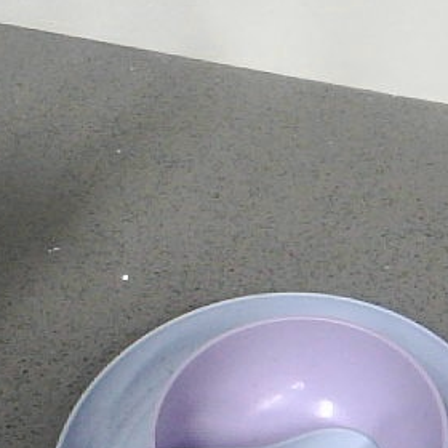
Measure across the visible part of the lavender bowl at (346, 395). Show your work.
Actual span ≈ 12.6 cm
Endpoints: (172, 377), (443, 405)
Apparent span = √((443 - 172)² + (405 - 377)²) = 272 px
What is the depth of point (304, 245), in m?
0.532
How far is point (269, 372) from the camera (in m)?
0.408
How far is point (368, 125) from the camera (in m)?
0.636
